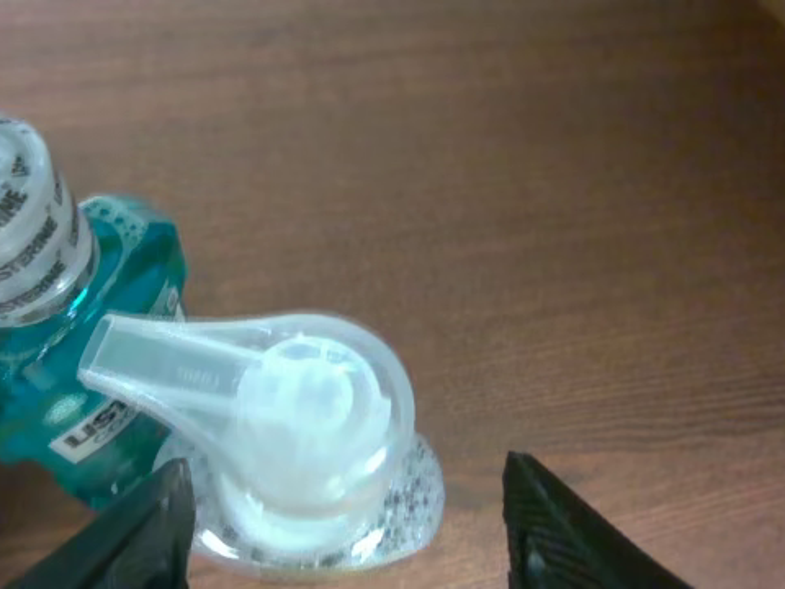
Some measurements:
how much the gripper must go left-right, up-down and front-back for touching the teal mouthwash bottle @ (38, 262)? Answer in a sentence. Relative to the jaws and in their own frame, the teal mouthwash bottle is 5.8 cm left, 3.3 cm up and 2.4 cm forward.
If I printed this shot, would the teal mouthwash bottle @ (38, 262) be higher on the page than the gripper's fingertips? Yes.
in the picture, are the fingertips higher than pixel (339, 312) No.
